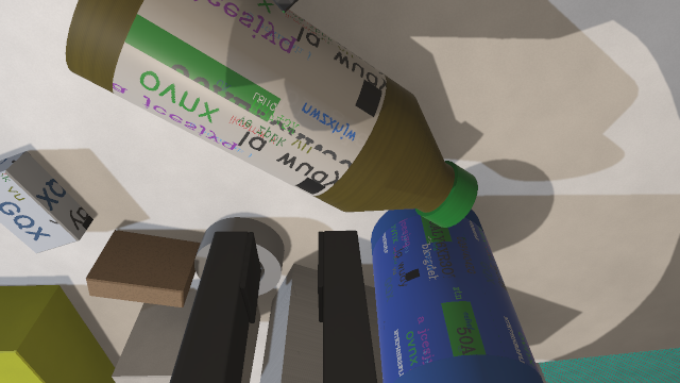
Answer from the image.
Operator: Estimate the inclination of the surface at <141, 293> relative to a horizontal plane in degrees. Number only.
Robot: 1
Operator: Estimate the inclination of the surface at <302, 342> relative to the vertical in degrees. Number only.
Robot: 0
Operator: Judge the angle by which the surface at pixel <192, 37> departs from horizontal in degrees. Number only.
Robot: 30
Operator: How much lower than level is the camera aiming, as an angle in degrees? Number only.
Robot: 52
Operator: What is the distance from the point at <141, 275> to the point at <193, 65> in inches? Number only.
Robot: 6.0
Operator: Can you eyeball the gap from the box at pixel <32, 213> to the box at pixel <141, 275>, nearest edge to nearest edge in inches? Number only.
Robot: 0.5
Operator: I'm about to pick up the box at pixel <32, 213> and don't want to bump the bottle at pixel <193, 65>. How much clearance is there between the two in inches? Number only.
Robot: 3.6
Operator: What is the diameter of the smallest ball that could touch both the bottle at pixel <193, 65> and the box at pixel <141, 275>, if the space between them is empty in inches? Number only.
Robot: 4.0
